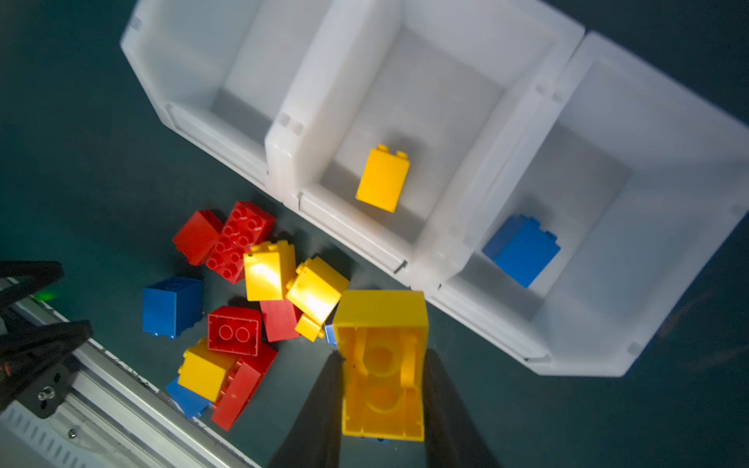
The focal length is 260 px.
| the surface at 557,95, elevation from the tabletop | 0.077 m |
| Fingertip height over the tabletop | 0.150 m |
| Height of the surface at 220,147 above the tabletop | 0.040 m |
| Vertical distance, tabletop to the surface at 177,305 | 0.030 m |
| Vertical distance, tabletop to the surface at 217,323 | 0.022 m |
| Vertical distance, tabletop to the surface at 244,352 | 0.023 m |
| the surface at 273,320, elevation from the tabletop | 0.016 m |
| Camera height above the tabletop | 0.239 m |
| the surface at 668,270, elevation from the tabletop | 0.076 m |
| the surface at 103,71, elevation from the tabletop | 0.000 m |
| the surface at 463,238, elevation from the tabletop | 0.078 m |
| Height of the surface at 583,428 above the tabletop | 0.000 m |
